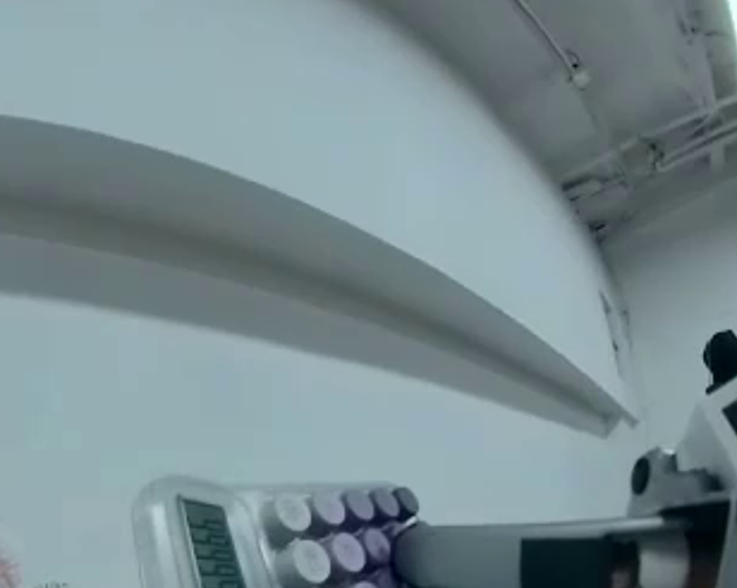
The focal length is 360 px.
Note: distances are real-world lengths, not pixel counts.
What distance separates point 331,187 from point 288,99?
19.7 cm

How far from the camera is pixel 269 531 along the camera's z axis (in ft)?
0.32

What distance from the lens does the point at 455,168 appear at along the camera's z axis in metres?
1.08

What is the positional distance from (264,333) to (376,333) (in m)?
0.28

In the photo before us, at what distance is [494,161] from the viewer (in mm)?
1475

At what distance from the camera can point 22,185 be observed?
35.0 centimetres

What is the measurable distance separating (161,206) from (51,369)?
276 millimetres

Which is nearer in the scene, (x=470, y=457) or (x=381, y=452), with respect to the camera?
(x=381, y=452)

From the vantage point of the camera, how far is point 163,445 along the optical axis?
381 mm

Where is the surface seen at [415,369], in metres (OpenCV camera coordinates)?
(0.107, 0.162, 0.834)

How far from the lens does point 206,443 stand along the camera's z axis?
0.43m

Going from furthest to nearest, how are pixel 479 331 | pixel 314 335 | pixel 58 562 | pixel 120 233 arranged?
pixel 479 331 → pixel 314 335 → pixel 120 233 → pixel 58 562

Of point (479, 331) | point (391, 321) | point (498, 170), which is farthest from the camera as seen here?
point (498, 170)

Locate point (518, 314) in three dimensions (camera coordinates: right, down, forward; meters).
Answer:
(0.385, 0.039, 0.995)

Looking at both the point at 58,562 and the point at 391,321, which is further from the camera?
the point at 391,321

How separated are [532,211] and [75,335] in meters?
1.69

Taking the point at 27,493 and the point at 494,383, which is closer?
the point at 27,493

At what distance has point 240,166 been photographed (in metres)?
0.47

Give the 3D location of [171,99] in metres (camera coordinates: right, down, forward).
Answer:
(-0.237, -0.284, 0.448)

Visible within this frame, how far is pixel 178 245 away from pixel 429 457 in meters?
0.65

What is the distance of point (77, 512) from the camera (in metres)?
0.26

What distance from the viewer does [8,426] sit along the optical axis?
25.0 centimetres

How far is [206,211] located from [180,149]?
0.11 metres
